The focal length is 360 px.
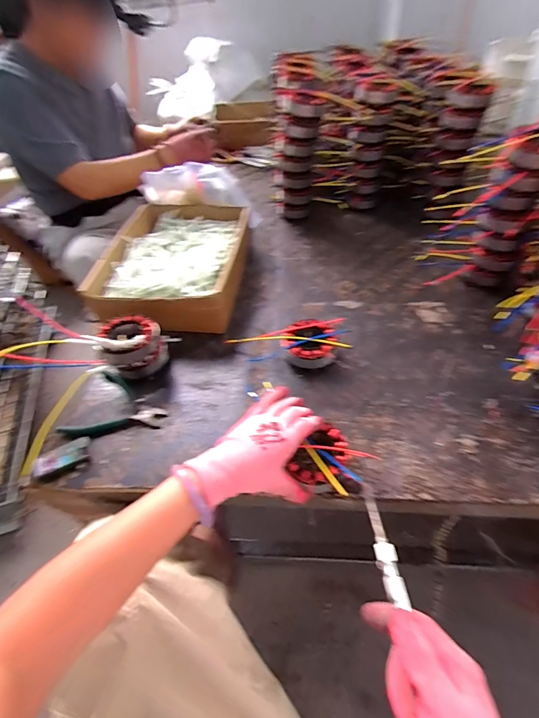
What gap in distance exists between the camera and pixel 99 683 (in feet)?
1.125

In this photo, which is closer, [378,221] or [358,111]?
[358,111]

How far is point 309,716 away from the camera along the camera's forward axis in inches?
29.38

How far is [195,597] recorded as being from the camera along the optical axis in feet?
1.406

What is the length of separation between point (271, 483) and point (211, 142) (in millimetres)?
835

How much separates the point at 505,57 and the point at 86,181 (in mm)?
1200

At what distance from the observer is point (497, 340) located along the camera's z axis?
580 mm

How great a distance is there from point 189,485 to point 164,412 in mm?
220

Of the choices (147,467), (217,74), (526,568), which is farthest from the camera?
(217,74)

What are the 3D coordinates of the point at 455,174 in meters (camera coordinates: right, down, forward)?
(0.398, -0.396, 0.735)

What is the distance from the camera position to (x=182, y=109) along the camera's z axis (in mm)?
1339

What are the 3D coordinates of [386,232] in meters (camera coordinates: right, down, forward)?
(0.279, -0.303, 0.830)

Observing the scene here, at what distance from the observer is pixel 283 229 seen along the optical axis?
34.02 inches

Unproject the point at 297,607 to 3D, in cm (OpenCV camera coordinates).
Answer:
(6.3, 54.8, 82.7)

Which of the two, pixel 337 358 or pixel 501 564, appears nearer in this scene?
pixel 337 358

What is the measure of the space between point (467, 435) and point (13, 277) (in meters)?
1.412

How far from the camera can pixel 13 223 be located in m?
1.088

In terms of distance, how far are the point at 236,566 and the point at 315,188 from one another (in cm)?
85.9

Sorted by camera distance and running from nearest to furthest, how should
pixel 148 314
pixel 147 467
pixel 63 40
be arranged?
pixel 147 467
pixel 148 314
pixel 63 40

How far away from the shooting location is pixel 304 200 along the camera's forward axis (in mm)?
849

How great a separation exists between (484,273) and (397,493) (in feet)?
1.492

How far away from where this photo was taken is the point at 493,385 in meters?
0.537

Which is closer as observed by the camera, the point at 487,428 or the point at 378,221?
the point at 487,428
